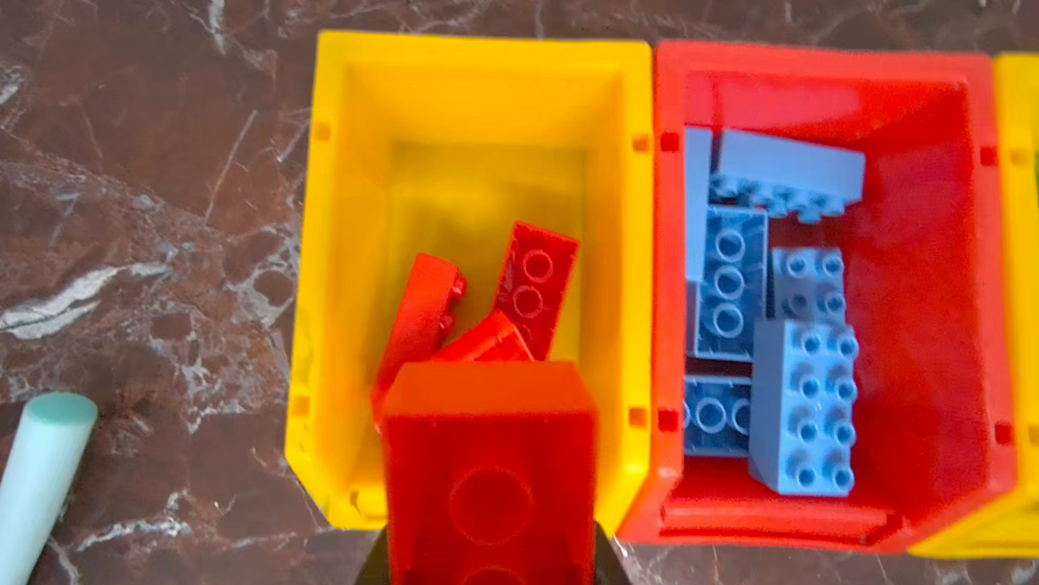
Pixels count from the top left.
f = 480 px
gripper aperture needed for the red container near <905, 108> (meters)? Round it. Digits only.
0.12
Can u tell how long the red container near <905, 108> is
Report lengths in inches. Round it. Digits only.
7
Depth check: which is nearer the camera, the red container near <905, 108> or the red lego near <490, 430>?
red lego
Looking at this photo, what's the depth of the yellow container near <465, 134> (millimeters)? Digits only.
234
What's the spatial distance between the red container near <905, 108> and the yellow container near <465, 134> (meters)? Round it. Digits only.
0.18
